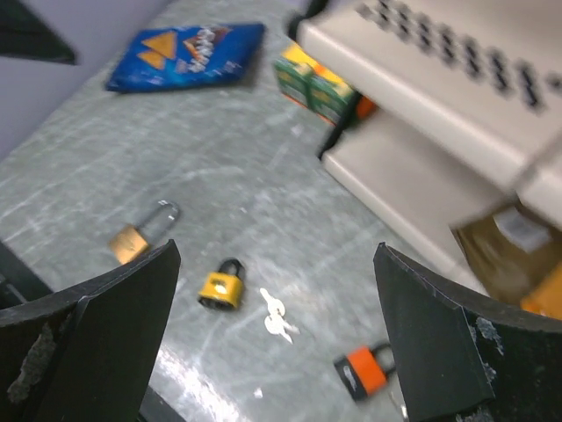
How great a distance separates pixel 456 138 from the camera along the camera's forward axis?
0.245 m

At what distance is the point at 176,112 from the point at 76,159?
0.668 ft

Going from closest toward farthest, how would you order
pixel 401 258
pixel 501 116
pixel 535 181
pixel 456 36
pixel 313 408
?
pixel 401 258, pixel 535 181, pixel 501 116, pixel 456 36, pixel 313 408

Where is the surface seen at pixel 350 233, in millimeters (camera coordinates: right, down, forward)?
(85, 33, 464)

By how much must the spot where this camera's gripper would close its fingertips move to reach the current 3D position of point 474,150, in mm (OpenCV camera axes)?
(135, -59, 89)

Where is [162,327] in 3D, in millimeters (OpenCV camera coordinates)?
(-47, 45, 131)

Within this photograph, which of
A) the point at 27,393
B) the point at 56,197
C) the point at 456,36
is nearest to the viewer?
the point at 27,393

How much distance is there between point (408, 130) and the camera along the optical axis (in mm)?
490

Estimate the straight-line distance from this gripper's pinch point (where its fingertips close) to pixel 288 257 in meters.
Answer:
0.319

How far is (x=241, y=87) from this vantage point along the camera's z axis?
2.090 feet

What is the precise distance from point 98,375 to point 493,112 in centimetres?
26.9

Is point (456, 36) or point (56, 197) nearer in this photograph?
point (456, 36)

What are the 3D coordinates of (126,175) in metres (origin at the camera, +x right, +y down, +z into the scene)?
(-0.278, -0.058, 0.593)

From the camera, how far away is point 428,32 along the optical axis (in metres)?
0.293

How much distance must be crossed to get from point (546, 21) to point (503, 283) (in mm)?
241

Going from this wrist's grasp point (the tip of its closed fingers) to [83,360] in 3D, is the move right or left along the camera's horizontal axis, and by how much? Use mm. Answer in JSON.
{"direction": "left", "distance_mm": 43}

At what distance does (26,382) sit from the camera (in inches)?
2.56

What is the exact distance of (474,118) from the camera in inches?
9.42

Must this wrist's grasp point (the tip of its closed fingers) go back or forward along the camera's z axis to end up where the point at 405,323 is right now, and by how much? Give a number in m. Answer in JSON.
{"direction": "back", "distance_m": 0.040}

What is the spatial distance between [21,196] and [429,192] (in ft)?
2.262

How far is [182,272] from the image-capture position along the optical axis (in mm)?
486

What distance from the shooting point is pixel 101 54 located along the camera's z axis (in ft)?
2.554

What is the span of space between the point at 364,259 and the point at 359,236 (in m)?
0.034

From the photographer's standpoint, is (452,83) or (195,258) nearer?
(452,83)

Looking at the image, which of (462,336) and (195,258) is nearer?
(462,336)

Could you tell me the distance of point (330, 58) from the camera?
31.1cm

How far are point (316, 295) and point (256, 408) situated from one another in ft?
0.473
